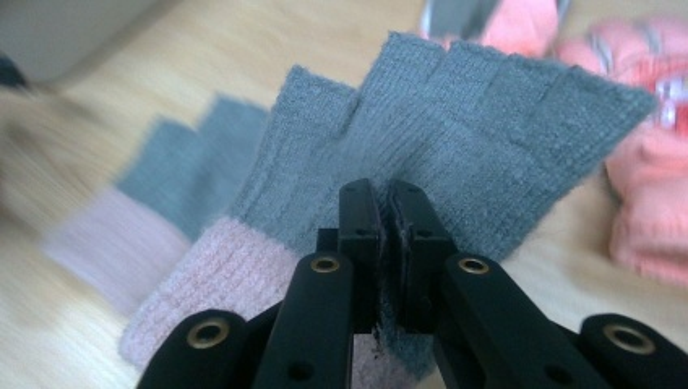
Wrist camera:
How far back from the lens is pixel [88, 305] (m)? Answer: 0.206
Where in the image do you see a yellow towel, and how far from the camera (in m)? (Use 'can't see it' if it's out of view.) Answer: can't see it
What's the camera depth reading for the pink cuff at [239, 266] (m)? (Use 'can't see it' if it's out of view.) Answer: 0.153
